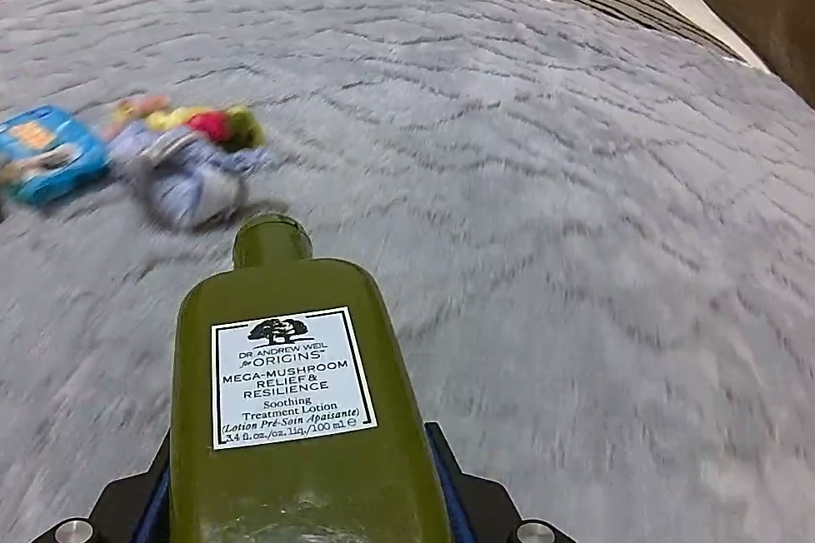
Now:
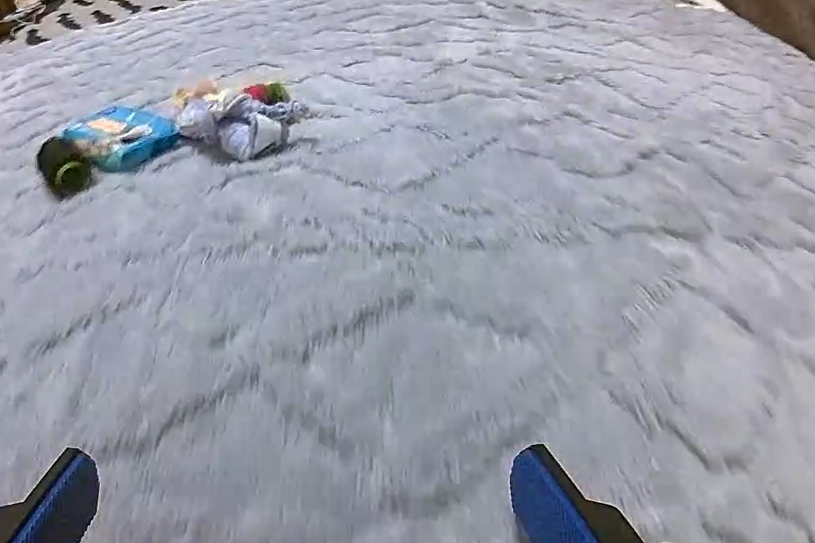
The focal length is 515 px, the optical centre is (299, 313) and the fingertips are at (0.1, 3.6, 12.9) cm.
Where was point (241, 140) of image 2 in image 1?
[179, 203]
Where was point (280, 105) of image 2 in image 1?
[241, 156]
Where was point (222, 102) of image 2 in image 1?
[162, 141]
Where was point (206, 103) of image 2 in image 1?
[146, 132]
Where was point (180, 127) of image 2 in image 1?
[110, 160]
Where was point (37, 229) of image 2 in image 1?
out of view
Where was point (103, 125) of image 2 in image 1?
[29, 133]
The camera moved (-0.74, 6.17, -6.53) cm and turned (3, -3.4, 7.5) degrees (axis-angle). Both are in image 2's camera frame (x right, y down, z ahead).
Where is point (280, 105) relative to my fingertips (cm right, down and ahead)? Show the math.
Same point in image 1: (241, 156)
Lens distortion: too large to triangulate
Depth ≈ 24.5 cm
Right of the camera ≈ -1.0 cm
Down from the camera ≈ -10.5 cm
From the fingertips = (right, down, depth) − fingertips = (-1.0, -10.5, 24.5) − (0.1, 3.6, 12.9) = (-1.1, -14.1, 11.6) cm
Would the fingertips close on that exact spot? no
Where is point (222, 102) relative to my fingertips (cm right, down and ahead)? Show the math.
Same point in image 1: (162, 141)
Lens distortion: too large to triangulate
Depth ≈ 24.1 cm
Right of the camera ≈ -3.9 cm
Down from the camera ≈ -10.6 cm
From the fingertips = (right, down, depth) − fingertips = (-3.9, -10.6, 24.1) − (0.1, 3.6, 12.9) = (-4.0, -14.2, 11.2) cm
Would the fingertips close on that exact spot? no
